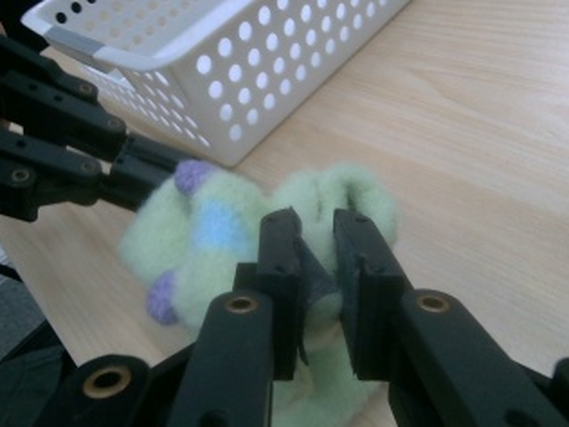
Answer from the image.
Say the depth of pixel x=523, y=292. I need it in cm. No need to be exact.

Approximately 16 centimeters.

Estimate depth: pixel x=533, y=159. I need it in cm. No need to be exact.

Its depth is about 19 centimeters.

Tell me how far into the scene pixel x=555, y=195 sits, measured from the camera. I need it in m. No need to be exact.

About 0.18 meters from the camera.

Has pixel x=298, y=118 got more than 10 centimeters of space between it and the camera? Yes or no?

yes

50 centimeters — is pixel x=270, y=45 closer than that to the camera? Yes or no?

yes

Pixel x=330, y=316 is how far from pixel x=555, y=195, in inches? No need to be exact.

Roughly 6 inches in a straight line.

